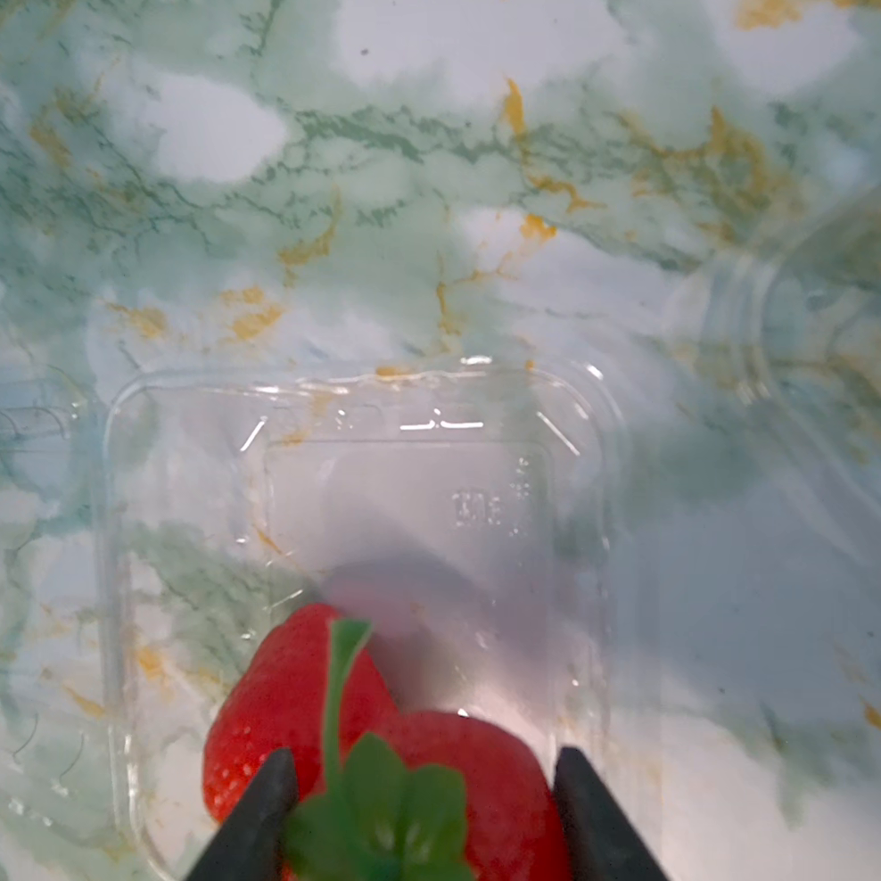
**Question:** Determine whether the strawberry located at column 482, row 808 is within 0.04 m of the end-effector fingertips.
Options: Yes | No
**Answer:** Yes

